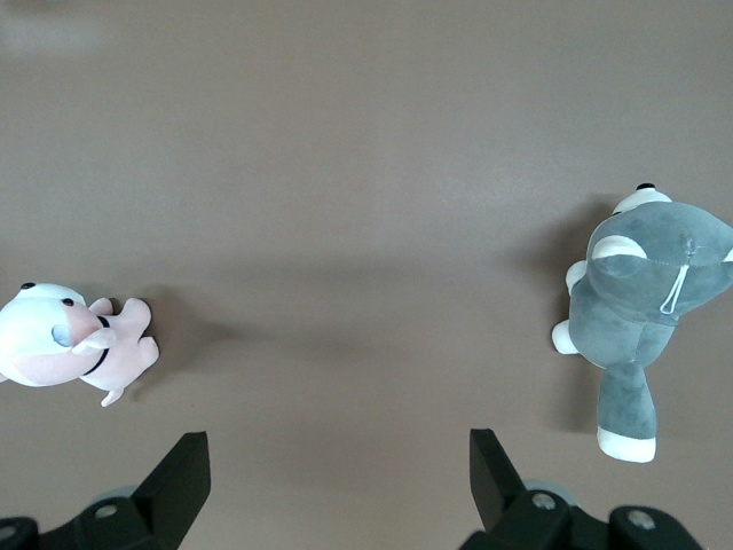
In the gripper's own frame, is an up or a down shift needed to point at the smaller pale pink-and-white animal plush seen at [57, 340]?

down

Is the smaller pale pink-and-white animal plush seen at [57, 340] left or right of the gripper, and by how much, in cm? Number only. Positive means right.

-30.9

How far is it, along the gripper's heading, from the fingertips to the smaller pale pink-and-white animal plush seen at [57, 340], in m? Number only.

0.291

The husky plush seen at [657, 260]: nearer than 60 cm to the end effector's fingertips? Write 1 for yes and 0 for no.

1

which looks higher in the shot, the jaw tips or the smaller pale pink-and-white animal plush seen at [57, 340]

the smaller pale pink-and-white animal plush seen at [57, 340]

